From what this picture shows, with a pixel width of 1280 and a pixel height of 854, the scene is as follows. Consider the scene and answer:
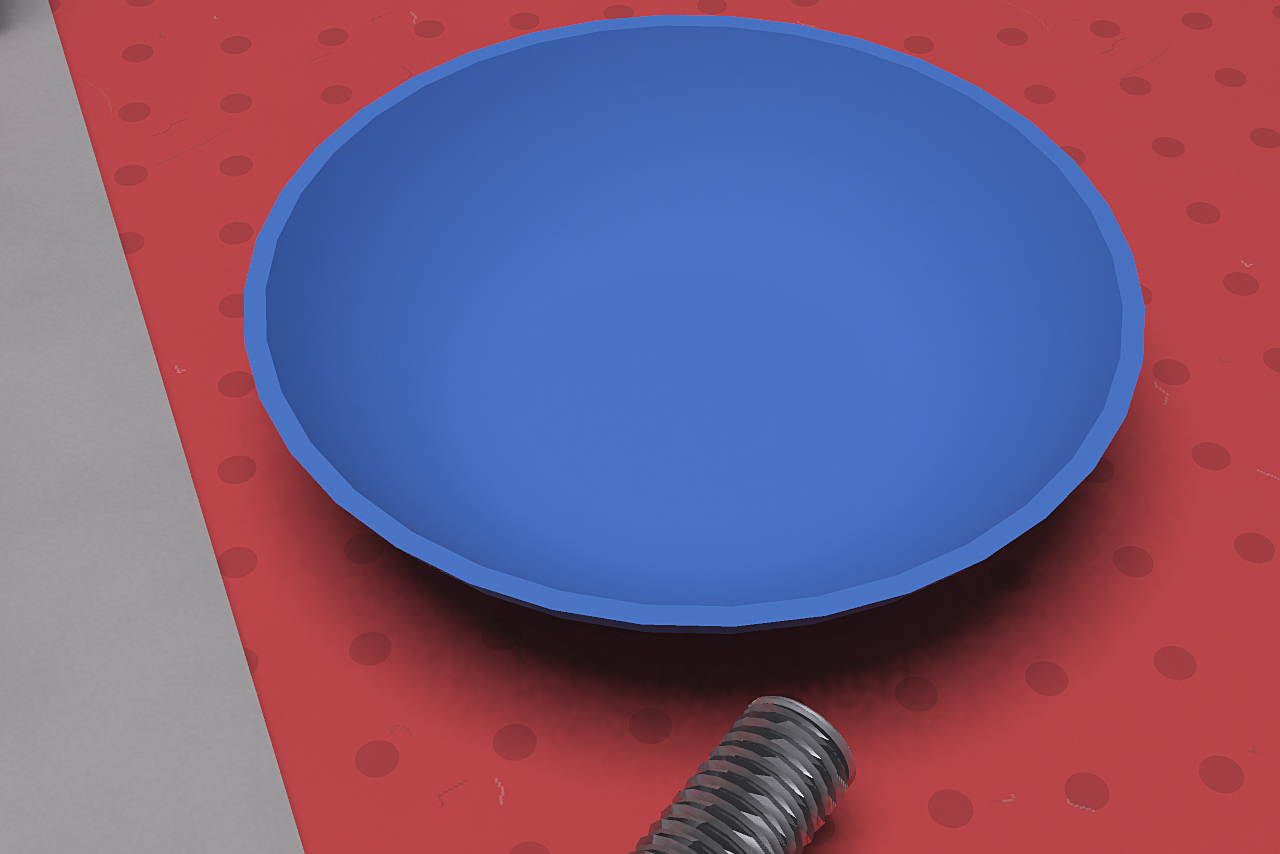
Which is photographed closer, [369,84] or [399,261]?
[399,261]

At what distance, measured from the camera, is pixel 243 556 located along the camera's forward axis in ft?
0.890

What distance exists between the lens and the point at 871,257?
304 millimetres

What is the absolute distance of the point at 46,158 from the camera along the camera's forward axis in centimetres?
33.1

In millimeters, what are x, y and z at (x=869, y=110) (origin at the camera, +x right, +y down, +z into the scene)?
(36, -50, 307)

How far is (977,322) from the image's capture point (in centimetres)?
29.0

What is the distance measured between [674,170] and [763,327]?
0.110 feet

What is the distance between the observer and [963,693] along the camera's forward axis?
0.838 feet

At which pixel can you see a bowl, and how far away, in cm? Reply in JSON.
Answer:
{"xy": [694, 322], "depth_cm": 29.8}

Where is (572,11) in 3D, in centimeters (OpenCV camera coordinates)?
(-1.3, -7.8, 36.3)

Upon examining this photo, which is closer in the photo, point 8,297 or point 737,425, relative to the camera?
point 737,425

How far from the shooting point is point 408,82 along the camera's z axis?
0.986ft

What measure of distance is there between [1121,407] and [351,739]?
0.357 feet

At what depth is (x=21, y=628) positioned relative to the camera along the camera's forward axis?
0.261 metres

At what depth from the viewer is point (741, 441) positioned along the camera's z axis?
28.1 cm

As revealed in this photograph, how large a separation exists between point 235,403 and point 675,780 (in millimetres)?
94

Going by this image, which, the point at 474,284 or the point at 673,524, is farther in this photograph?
the point at 474,284

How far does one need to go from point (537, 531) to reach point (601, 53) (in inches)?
3.40
